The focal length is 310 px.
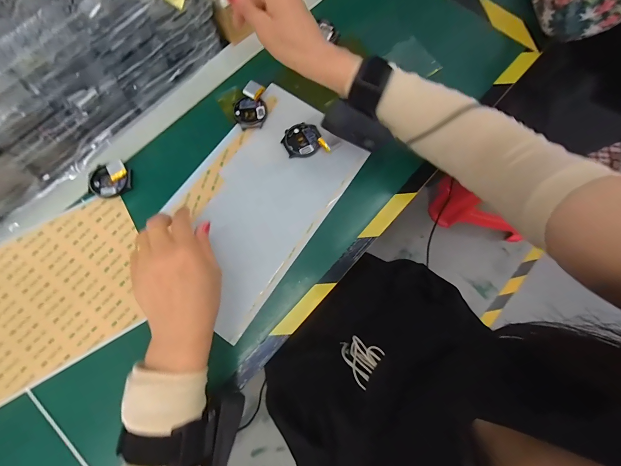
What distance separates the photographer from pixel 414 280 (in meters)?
0.517

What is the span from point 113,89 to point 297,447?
53.3 cm

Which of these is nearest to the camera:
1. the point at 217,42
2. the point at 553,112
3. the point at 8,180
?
the point at 8,180

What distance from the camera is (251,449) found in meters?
0.954

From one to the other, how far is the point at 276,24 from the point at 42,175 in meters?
0.334

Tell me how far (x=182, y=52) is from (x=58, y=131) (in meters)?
0.178

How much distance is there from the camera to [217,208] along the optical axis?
385mm

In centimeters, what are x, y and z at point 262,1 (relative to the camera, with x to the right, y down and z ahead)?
(-4.7, -22.6, 30.4)

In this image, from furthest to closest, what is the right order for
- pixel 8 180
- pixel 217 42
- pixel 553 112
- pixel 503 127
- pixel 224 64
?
pixel 553 112, pixel 224 64, pixel 217 42, pixel 8 180, pixel 503 127

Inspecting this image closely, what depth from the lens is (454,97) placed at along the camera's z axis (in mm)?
328

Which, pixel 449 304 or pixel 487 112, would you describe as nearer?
pixel 487 112

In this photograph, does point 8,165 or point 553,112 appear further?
point 553,112

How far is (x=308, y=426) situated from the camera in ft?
1.412

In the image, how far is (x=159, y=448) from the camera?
23.6cm

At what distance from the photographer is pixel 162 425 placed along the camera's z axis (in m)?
0.238

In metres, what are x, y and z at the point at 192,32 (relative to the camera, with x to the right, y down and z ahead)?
(-0.152, -0.259, 0.401)

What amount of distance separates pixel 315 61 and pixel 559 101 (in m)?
0.606

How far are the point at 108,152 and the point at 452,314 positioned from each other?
1.674ft

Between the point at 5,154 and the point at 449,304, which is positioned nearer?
the point at 5,154

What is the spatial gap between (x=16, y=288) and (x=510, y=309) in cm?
128.1

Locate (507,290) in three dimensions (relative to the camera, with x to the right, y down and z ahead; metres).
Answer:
(0.686, 0.201, 1.083)

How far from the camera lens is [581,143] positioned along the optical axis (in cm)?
68.1

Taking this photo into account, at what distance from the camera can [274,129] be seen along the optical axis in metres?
0.408
